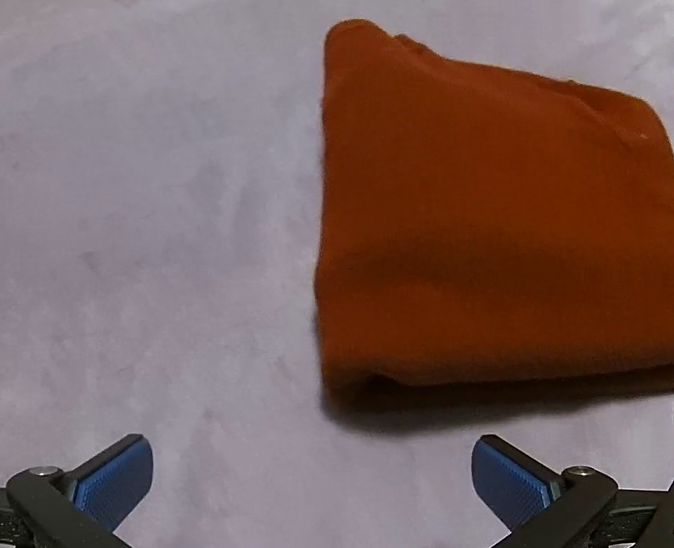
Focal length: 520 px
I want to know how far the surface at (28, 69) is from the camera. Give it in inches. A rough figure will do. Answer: Its depth is about 17 in.
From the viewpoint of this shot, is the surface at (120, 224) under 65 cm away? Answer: Yep
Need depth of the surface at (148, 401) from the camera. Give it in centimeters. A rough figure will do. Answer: Estimated at 24 cm.
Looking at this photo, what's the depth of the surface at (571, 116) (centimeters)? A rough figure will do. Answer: Around 29 cm.
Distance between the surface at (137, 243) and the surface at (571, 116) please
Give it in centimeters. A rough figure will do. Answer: Looks like 28 cm.
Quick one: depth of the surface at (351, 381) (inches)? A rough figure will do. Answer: It's about 9 in away.
